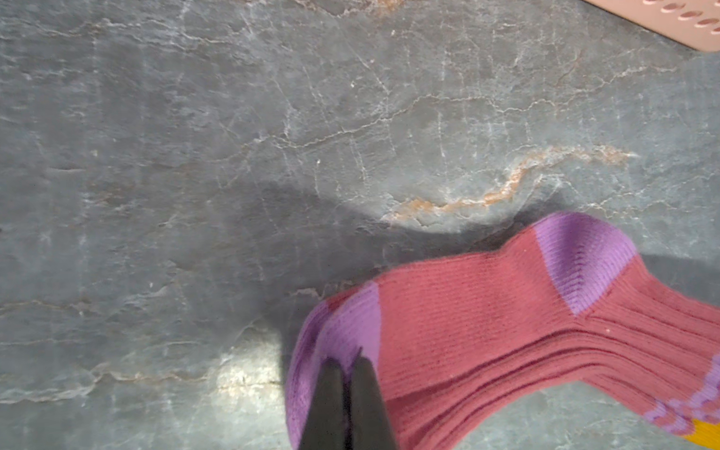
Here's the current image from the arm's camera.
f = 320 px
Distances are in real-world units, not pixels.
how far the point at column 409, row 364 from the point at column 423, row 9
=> 16.4 centimetres
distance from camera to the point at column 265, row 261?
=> 14.2 centimetres
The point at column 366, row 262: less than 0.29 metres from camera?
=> yes
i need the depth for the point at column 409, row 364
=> 15.0 centimetres
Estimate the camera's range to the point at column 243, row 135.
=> 13.5 centimetres
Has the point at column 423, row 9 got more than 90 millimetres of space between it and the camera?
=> yes
